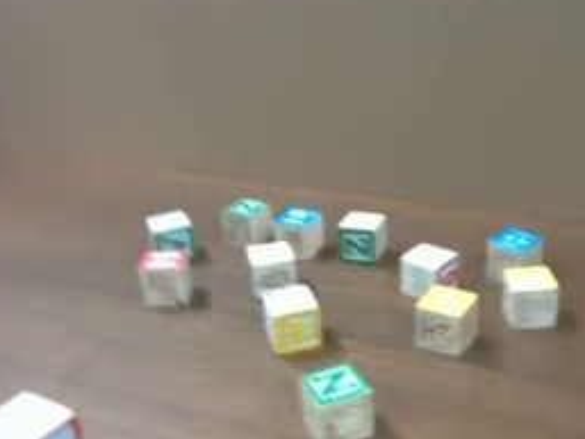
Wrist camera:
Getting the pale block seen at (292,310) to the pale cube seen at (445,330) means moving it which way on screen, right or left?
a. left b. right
b
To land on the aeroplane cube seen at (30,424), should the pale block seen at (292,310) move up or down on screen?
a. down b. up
a
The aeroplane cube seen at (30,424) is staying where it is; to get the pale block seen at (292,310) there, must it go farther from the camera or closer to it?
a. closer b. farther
a
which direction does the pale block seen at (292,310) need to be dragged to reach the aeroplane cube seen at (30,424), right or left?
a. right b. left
b
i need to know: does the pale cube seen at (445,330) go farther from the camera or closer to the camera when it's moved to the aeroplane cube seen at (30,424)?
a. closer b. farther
a
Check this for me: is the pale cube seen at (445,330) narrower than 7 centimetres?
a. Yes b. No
a
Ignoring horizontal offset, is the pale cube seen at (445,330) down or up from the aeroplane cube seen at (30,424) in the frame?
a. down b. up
b
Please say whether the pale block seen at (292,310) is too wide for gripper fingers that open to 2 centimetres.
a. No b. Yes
b
